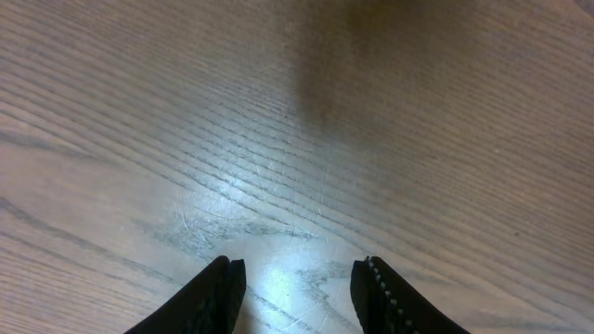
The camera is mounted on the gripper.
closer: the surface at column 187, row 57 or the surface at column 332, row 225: surface at column 187, row 57
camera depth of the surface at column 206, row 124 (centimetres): 18.9
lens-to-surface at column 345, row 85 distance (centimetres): 18.2
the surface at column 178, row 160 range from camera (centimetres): 19.6
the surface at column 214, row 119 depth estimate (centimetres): 18.8
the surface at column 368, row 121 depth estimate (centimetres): 18.8
